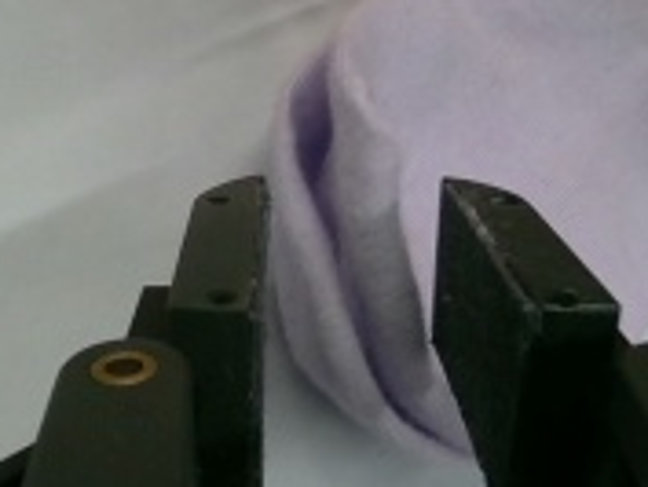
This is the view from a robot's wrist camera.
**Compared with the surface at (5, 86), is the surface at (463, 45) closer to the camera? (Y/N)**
N.

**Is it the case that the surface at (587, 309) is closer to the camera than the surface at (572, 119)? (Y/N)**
Y.

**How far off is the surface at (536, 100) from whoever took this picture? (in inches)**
7.1 inches.

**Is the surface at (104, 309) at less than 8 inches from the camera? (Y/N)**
Y.

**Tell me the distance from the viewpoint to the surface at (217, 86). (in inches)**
5.8 inches.

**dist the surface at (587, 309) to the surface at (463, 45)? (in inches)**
4.4 inches.

